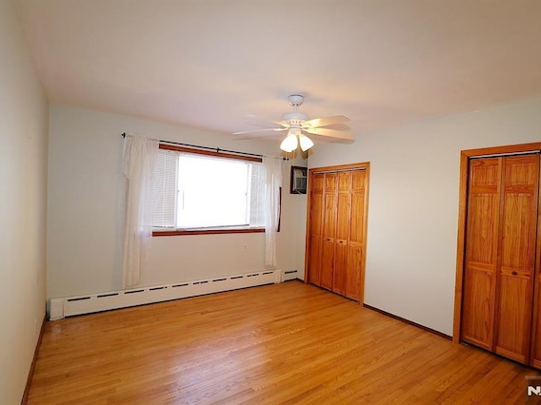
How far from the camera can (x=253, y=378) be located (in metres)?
2.42

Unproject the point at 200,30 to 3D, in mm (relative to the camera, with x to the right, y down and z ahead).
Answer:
(-418, -1033, 1798)

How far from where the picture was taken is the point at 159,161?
159 inches

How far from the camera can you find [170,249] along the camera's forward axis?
164 inches

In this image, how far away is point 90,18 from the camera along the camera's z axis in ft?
5.71

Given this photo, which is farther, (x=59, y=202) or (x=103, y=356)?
(x=59, y=202)

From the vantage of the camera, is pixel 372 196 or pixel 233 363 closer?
pixel 233 363

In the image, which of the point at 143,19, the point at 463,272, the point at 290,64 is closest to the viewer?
the point at 143,19

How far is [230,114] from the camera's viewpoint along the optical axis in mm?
3486

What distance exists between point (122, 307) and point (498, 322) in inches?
168

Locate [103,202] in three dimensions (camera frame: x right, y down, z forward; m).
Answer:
(-2.05, 0.01, 3.73)

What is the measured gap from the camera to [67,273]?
3.55m

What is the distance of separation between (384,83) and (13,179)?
2641 mm

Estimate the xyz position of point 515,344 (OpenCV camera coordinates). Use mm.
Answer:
(2337, 1355, 2736)

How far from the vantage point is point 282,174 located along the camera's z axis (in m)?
5.16

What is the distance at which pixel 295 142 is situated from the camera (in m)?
2.71

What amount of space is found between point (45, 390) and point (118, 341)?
0.77 m

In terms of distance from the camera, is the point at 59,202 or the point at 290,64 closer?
the point at 290,64

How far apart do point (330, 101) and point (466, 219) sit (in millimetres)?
1925

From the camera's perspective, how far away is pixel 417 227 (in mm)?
3528

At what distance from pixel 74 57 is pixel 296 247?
4.21 metres

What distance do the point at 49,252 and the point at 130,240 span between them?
827 mm

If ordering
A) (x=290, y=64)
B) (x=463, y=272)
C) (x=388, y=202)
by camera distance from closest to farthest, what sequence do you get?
(x=290, y=64) < (x=463, y=272) < (x=388, y=202)
